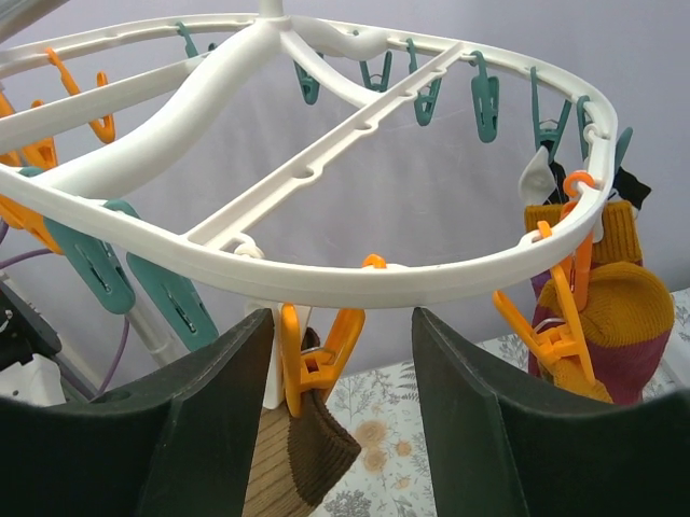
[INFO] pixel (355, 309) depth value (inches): 5.5
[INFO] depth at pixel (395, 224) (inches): 23.2
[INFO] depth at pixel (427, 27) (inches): 18.5
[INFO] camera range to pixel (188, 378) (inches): 3.3
